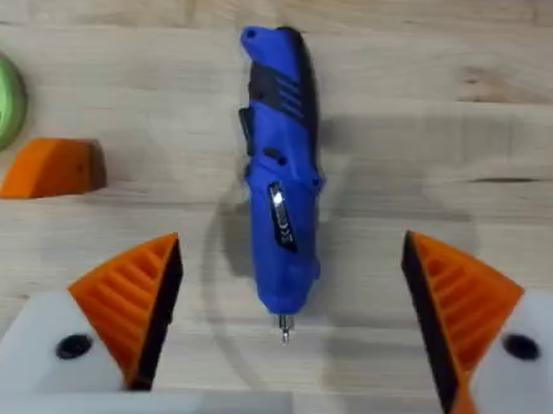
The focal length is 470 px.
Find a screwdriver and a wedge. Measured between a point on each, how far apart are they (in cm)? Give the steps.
Screwdriver: at (282, 191), depth ≈ 31.8 cm
Wedge: at (50, 168), depth ≈ 29.5 cm
Offset in the image plane ≈ 14.8 cm
Depth offset = 31.8 - 29.5 = 2.3 cm
Distance = √(offset in the image plane² + depth offset²) = √(14.8² + 2.3²) = 15.0 cm
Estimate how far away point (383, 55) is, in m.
0.348
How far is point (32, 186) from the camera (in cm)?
27.7
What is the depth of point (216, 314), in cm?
37.1
